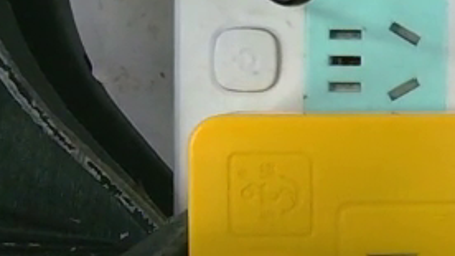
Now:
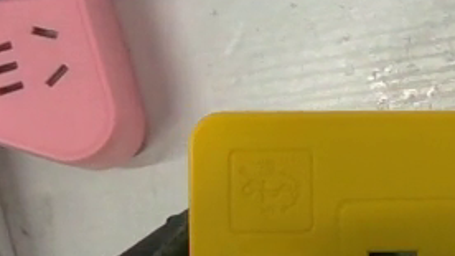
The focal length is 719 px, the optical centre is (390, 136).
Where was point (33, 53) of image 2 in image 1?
out of view
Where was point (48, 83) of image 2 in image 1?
out of view
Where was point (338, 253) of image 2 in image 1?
moved
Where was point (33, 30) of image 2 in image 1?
out of view
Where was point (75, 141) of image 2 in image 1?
out of view
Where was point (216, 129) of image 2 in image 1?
moved
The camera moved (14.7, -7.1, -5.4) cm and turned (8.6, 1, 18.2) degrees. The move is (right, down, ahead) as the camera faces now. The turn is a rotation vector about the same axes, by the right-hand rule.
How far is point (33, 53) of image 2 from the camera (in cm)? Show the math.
Same point in image 1: out of view, so can't triangulate
Depth ≈ 21.0 cm
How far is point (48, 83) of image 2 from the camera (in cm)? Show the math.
Same point in image 1: out of view, so can't triangulate
Depth ≈ 21.0 cm
